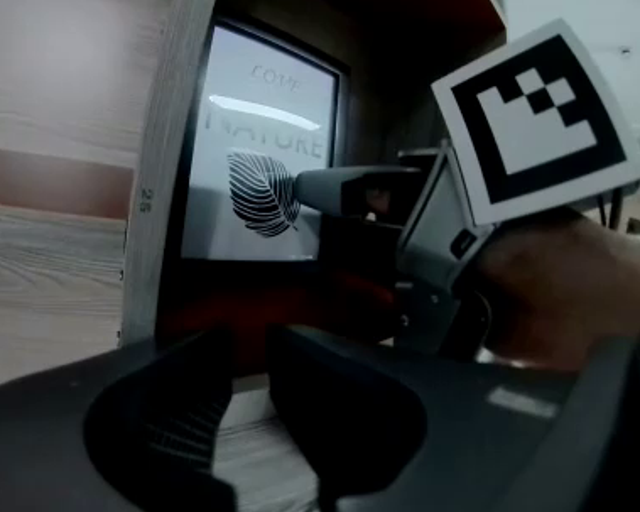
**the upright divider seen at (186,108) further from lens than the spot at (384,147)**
no

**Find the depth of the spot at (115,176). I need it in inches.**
5.4 inches

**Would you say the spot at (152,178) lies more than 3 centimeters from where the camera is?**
yes

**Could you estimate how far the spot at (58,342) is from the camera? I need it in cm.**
15.2 centimeters

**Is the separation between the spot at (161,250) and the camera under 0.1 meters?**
yes

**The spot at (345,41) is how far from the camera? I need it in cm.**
21.1 centimeters

